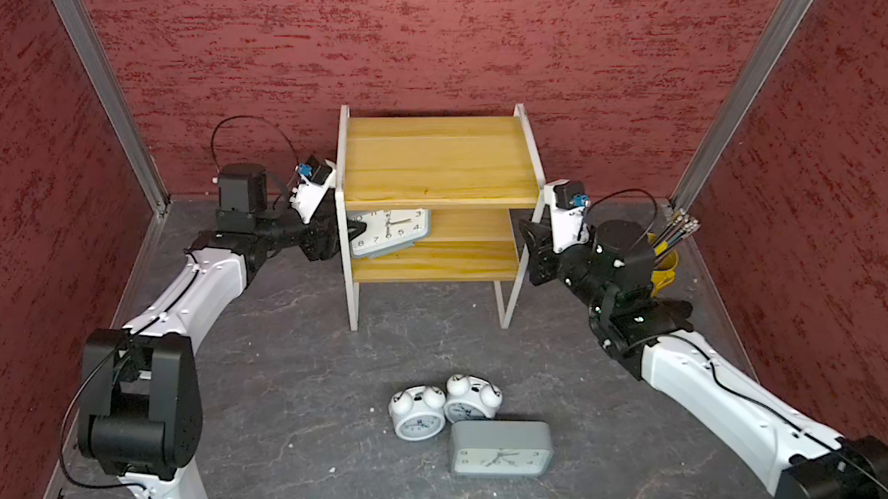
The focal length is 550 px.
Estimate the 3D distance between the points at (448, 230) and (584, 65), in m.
0.406
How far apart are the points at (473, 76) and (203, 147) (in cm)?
58.7
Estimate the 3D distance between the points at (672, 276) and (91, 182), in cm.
107.6
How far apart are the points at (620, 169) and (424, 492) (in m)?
0.803
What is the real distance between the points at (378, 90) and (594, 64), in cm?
40.3
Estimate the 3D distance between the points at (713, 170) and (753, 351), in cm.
38.3
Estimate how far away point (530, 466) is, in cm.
84.1
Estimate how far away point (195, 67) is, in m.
1.015
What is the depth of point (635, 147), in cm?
116.4
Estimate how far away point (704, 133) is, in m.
1.128
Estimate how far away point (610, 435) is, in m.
0.899
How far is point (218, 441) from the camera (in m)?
0.887
